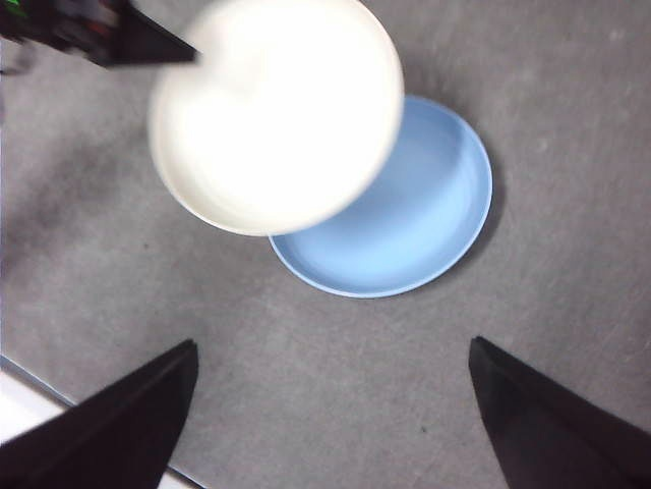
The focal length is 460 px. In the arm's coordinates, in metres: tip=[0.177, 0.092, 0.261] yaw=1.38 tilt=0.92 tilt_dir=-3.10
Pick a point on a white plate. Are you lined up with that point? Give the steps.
White plate: pixel (275, 112)
Spot straight below the gripper: (430, 448)
Gap right in the image ≈ -0.088 m
Gap up in the image ≈ 0.236 m
Image right, in the arm's axes = (cos(yaw), sin(yaw)) = (cos(1.38), sin(1.38)) = (0.190, 0.982)
Image up, in the arm's axes = (-sin(yaw), cos(yaw)) = (-0.982, 0.190)
Move = gap right * image right + gap up * image up = -0.088 * (0.190, 0.982) + 0.236 * (-0.982, 0.190) = (-0.248, -0.042) m
Target = tip + move = (0.177, 0.092) + (-0.248, -0.042) = (-0.071, 0.050) m
Distance to move = sqrt((-0.248)^2 + (-0.042)^2) = 0.252 m
Lined up (within 0.02 m)? 0.252 >= 0.02, so no
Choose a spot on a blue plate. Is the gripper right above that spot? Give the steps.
Blue plate: pixel (407, 215)
Spot straight below the gripper: (430, 448)
Gap right in the image ≈ 0.000 m
Gap up in the image ≈ 0.186 m
Image right, in the arm's axes = (cos(yaw), sin(yaw)) = (cos(1.38), sin(1.38)) = (0.190, 0.982)
Image up, in the arm's axes = (-sin(yaw), cos(yaw)) = (-0.982, 0.190)
Move = gap right * image right + gap up * image up = 0.000 * (0.190, 0.982) + 0.186 * (-0.982, 0.190) = (-0.183, 0.035) m
Target = tip + move = (0.177, 0.092) + (-0.183, 0.035) = (-0.006, 0.127) m
Distance to move = sqrt((-0.183)^2 + 0.035^2) = 0.186 m
Lined up (within 0.02 m)? 0.186 >= 0.02, so no
